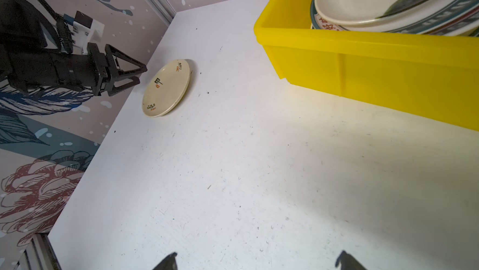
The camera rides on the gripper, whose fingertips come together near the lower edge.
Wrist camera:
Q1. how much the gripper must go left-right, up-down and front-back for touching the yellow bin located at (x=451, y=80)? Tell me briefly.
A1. About 152mm to the right, 75mm up and 95mm forward.

